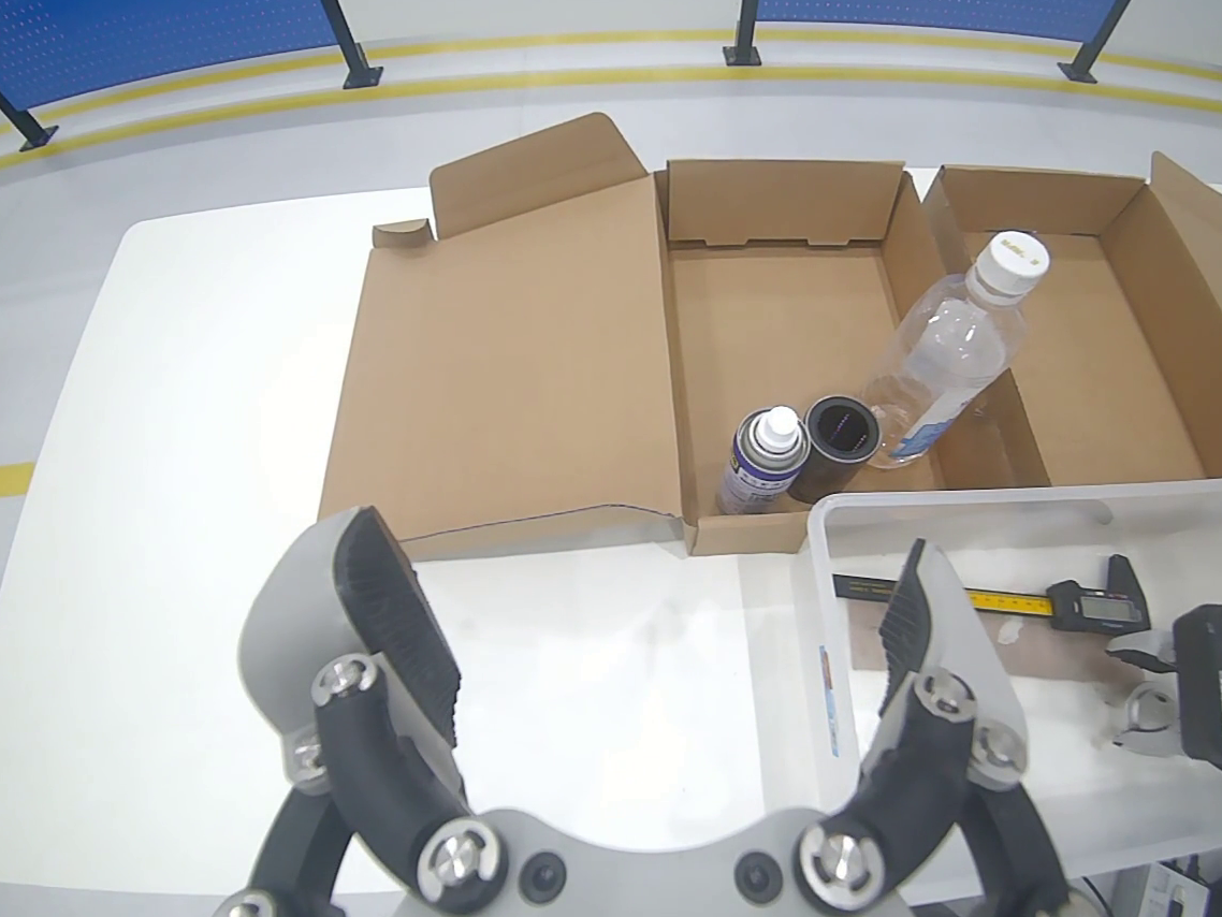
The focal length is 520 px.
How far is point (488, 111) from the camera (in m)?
1.837
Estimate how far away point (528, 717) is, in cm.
33.5
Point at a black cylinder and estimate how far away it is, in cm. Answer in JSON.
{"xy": [844, 431], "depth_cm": 34.4}
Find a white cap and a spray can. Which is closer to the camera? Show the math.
White cap: pixel (1010, 265), depth ≈ 23.5 cm
Spray can: pixel (772, 438), depth ≈ 29.0 cm
Depths: 23.5 < 29.0
Closer to the camera: white cap
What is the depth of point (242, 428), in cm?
40.7
